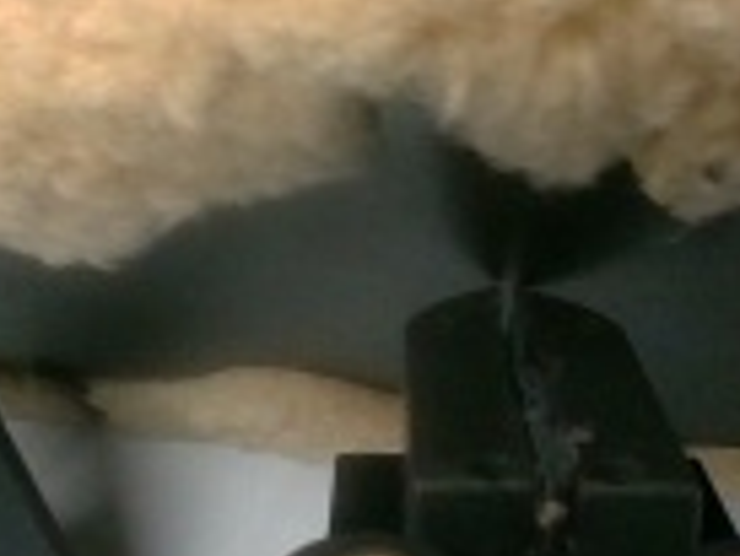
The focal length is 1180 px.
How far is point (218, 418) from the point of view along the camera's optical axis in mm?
186

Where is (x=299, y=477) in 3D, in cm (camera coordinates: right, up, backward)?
(-1.1, -3.1, -18.2)

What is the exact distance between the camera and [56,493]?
191 mm

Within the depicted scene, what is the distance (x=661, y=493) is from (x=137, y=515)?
126mm

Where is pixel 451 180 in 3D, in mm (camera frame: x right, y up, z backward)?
(6, 7, -82)

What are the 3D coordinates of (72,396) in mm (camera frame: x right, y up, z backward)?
(-49, -20, -195)

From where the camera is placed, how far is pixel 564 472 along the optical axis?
7.7 centimetres

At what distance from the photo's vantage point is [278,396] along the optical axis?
181 mm

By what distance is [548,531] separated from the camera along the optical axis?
77 mm

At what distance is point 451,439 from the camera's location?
0.081m

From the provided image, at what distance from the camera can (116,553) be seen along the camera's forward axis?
7.17 inches

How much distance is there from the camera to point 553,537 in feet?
0.254

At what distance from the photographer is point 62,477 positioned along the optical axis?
0.193 meters
